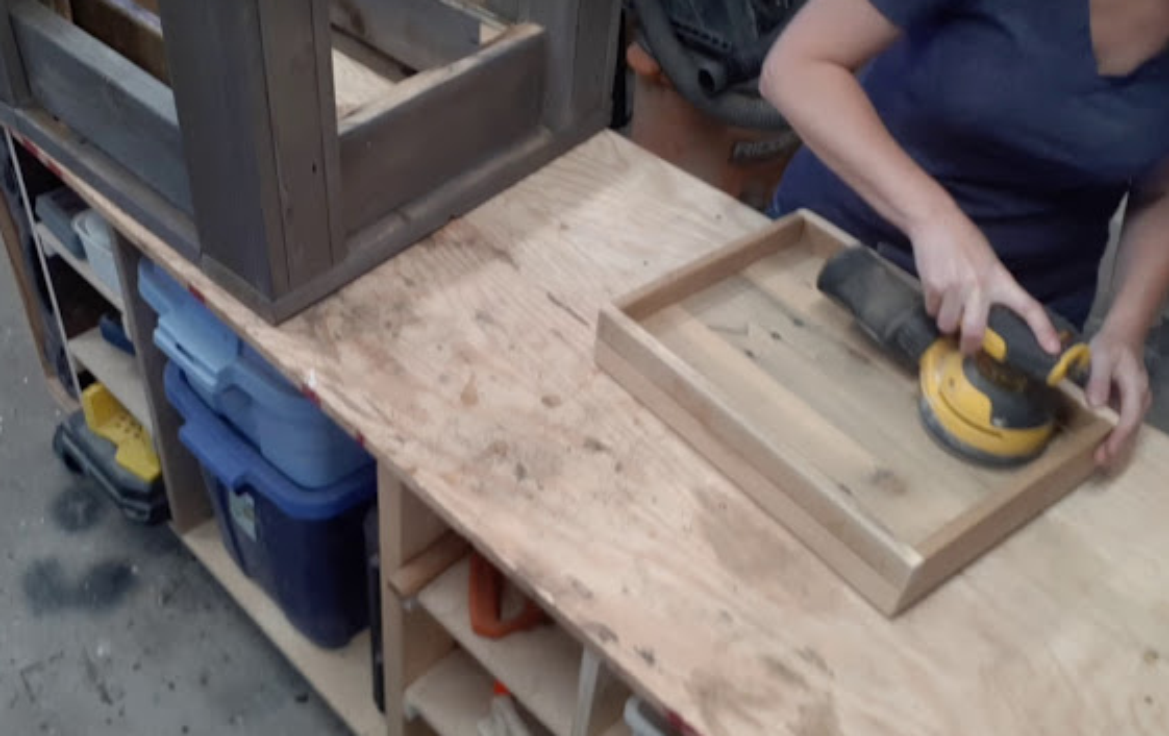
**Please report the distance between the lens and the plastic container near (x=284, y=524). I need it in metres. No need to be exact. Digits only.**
2.5

